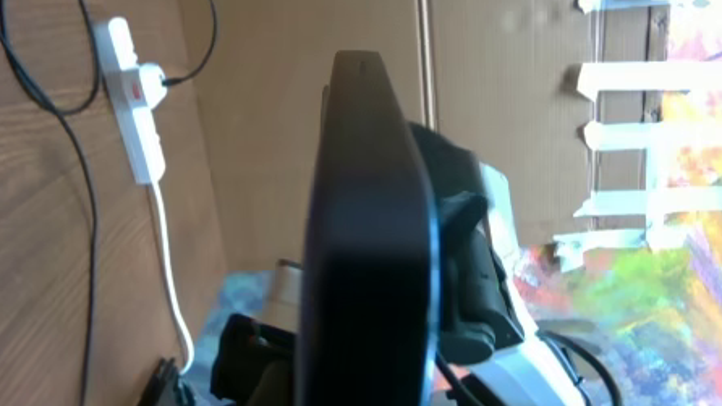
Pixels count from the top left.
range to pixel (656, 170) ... 107.9 centimeters
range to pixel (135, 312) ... 63.5 centimeters
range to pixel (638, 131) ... 105.2 centimeters
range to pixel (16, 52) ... 44.5 centimeters
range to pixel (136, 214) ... 66.8 centimeters
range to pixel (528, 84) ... 101.1 centimeters
